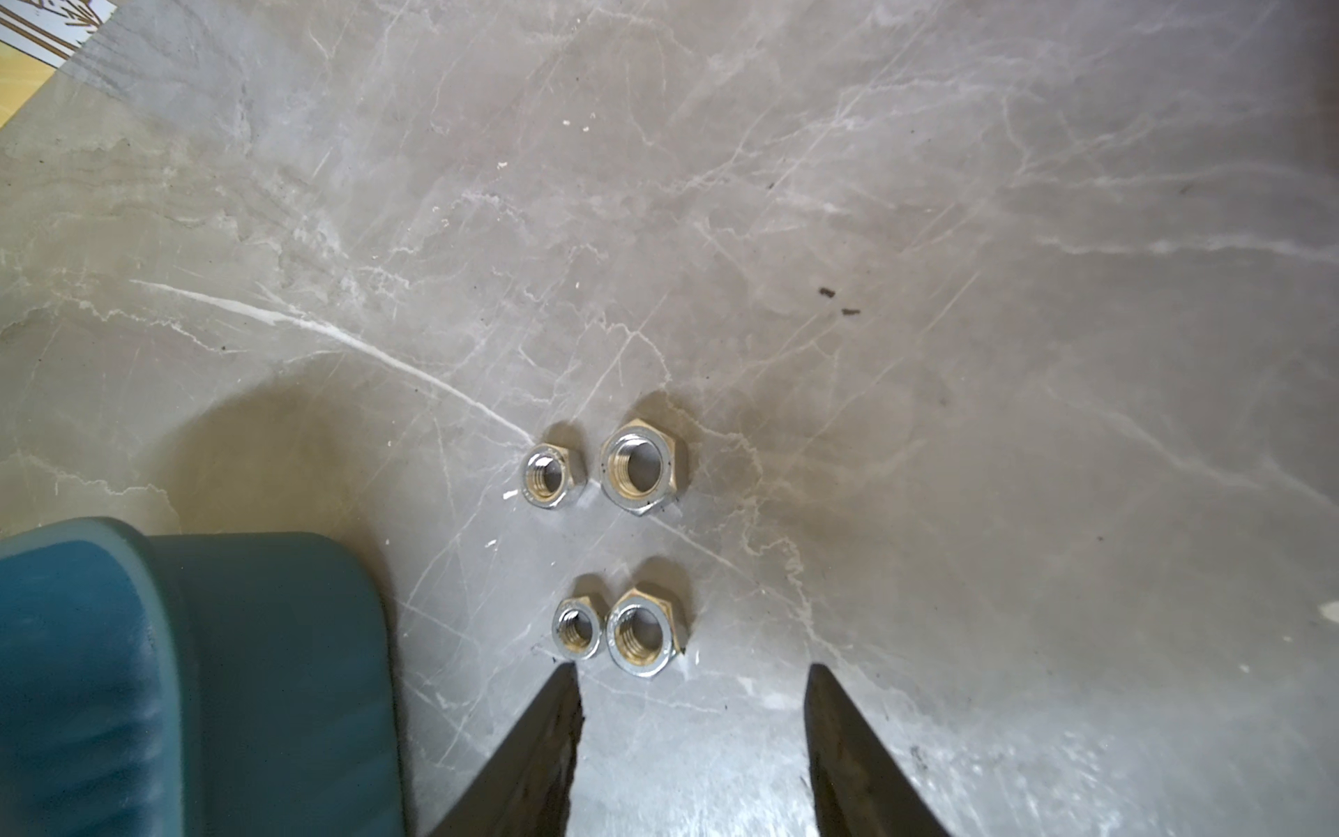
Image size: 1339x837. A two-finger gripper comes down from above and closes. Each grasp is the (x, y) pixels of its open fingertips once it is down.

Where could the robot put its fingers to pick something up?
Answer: [[646, 550], [656, 700]]

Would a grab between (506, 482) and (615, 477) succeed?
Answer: No

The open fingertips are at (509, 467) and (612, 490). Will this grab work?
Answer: No

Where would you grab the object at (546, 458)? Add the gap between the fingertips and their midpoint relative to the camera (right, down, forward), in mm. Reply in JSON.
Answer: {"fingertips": [[557, 544], [559, 413]], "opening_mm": 41, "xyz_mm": [-40, 18, 158]}

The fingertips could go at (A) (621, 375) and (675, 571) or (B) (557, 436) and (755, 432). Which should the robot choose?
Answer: A

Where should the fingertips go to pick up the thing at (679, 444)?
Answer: [[646, 551], [651, 389]]

